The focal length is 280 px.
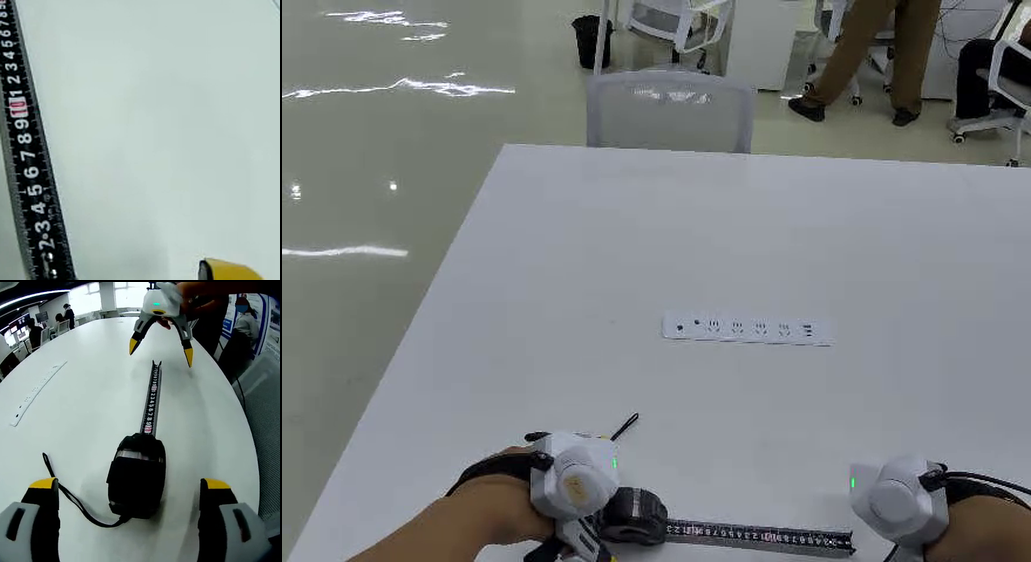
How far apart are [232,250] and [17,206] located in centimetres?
14.5

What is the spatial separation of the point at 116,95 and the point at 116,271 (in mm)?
110

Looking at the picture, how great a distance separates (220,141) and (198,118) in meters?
0.024

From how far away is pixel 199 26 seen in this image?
0.747ft

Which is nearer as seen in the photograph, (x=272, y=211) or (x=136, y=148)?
(x=136, y=148)

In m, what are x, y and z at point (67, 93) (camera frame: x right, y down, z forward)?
(-0.046, -0.030, 0.171)

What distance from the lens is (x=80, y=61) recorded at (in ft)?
0.594

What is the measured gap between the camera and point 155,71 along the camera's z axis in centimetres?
19.7

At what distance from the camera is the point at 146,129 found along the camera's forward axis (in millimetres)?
180

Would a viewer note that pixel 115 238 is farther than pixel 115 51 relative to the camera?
No

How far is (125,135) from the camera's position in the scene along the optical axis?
17.4cm

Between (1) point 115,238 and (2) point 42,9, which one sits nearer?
(1) point 115,238

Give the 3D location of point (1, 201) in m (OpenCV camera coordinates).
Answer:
(-0.076, 0.036, 0.139)

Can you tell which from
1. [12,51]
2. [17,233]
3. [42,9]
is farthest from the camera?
[42,9]

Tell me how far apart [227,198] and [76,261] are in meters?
0.109

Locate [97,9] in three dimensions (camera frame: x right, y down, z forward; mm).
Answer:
(-28, -103, 201)

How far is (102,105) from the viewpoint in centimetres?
17.6

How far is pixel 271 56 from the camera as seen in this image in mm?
249

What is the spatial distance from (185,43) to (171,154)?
95 millimetres

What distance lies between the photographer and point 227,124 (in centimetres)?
20.2

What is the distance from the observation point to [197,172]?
182 mm

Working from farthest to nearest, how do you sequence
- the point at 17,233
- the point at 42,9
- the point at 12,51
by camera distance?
the point at 42,9 → the point at 12,51 → the point at 17,233

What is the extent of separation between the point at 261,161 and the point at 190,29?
4.77 inches
